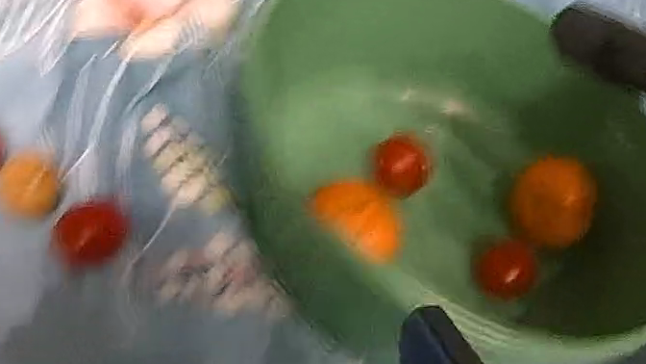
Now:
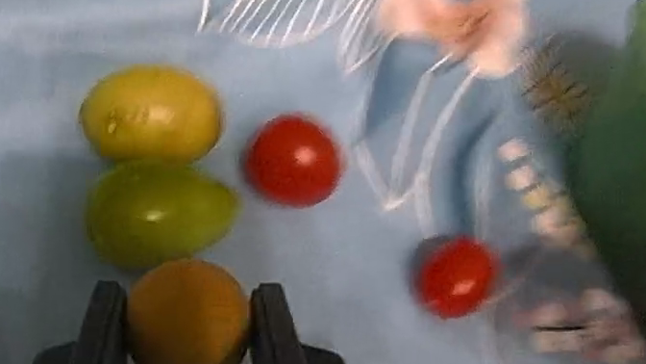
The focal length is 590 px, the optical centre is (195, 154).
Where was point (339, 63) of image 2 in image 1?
[39, 65]
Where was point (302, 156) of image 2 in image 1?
out of view
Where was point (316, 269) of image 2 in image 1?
out of view
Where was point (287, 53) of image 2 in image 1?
out of view
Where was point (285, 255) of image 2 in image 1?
out of view
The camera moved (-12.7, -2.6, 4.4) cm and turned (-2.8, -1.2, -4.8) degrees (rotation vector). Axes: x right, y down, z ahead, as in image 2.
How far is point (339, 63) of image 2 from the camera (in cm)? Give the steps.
In image 1: (39, 65)
Lens distortion: small
Corrected for the turn = (39, 65) rotated by (2.8, 1.2, 4.8) degrees = (60, 24)
Parallax in x = 60 − 339 = -279 px
Pixels from centre = 60 − 195 = -135 px
Depth = (focal length × move right − pixels from centre × move ahead) / parallax = (590 × (-12.7) − (-135) × 4.4) / (-279) = (-7493 − (-594)) / (-279) = -6899 / (-279) = 24.7 cm
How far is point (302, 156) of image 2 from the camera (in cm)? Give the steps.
In image 1: out of view, so can't triangulate
Depth by eye ≈ 18.9 cm
